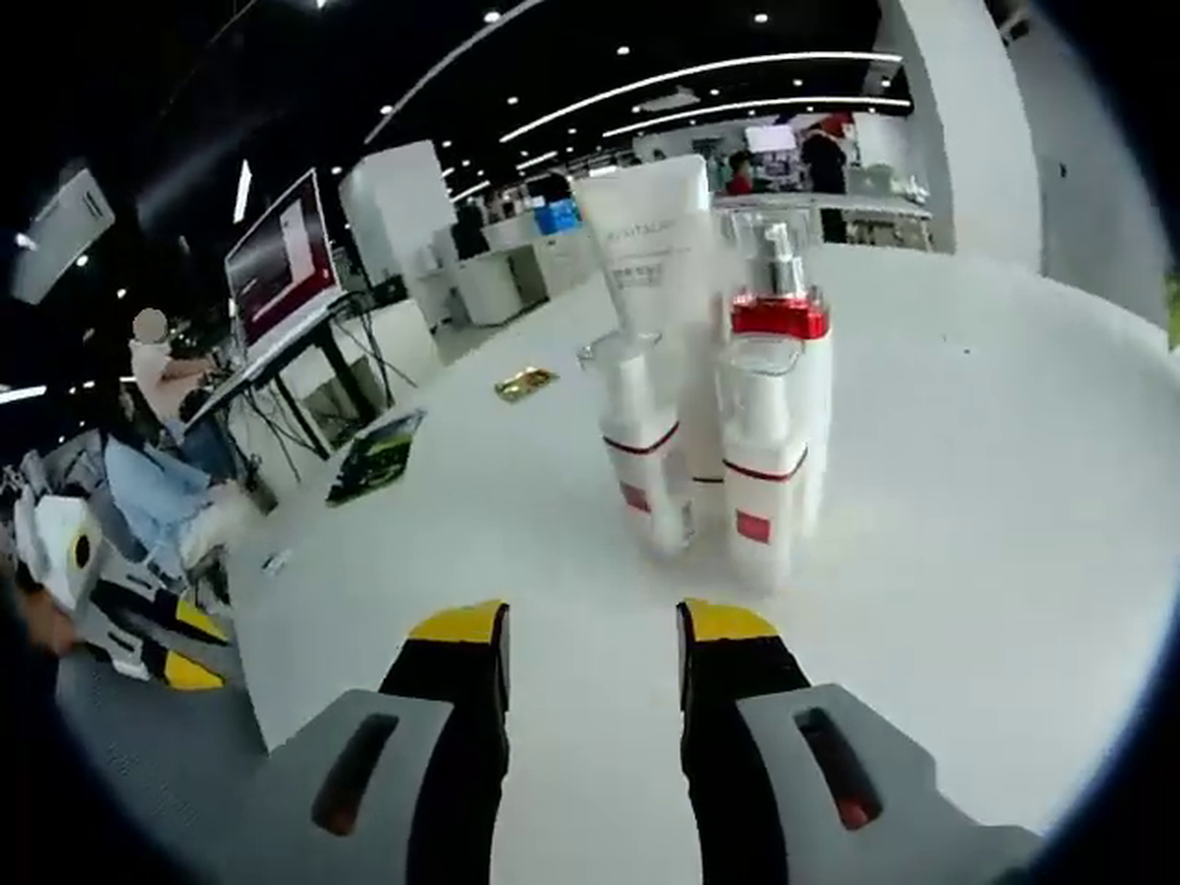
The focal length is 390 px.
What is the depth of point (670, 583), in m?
0.19
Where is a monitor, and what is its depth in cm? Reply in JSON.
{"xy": [281, 271], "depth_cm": 49.3}
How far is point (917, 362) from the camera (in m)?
0.28
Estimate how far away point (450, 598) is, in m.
0.22
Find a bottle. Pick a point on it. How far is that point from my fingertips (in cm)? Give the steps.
Where the fingertips would meet: at (626, 595), depth ≈ 12.8 cm
Bottle: at (629, 360), depth ≈ 14.8 cm
Ahead = object depth - fingertip depth = 14.8 - 12.8 = 2.0 cm
Right of the fingertips ≈ 0.3 cm
Down from the fingertips ≈ -8.5 cm
Total distance = sqrt(ahead^2 + right^2 + down^2) = sqrt(2.0^2 + 0.3^2 + (-8.5)^2) = 8.7 cm
